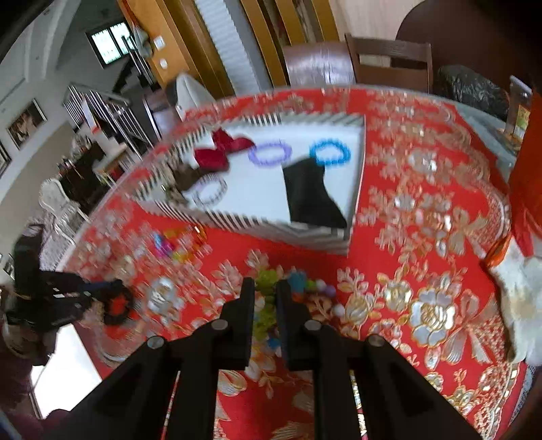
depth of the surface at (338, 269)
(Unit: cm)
17.4 cm.
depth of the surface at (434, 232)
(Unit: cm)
15.8 cm.
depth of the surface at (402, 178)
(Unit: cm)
21.0 cm.
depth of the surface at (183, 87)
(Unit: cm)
84.5 cm.
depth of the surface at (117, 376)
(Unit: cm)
4.4 cm.
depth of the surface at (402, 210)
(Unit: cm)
18.6 cm.
